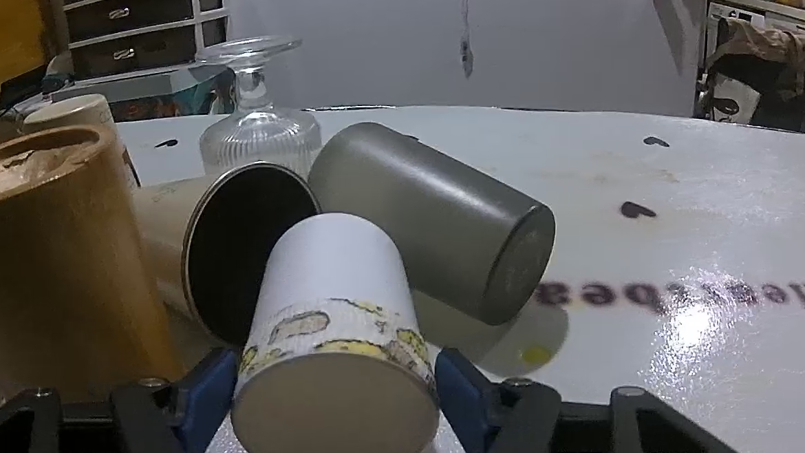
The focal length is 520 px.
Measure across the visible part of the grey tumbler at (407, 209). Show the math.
Physical size ≈ 12.6 cm
Endpoints: (314, 162), (541, 277)
Size in the image = √((541 - 314)² + (277 - 162)²) = 254 px
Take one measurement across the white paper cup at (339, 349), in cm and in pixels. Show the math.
Physical size ≈ 5.4 cm
Endpoints: (250, 333), (431, 366)
Size in the image = √((431 - 250)² + (366 - 333)²) = 184 px
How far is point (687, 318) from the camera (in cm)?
21.7
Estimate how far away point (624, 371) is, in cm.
19.6
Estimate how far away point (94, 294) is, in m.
0.134
